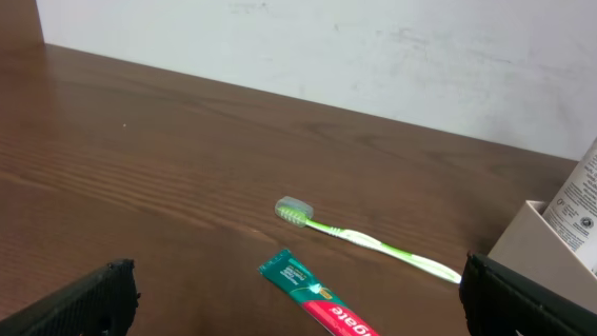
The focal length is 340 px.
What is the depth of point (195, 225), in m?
0.328
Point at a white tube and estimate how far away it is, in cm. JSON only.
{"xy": [585, 212], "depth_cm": 24.4}
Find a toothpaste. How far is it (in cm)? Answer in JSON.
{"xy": [283, 270], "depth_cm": 29.1}
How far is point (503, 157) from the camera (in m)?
0.569
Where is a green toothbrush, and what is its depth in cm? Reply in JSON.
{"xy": [293, 210], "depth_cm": 35.5}
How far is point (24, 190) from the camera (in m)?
0.330
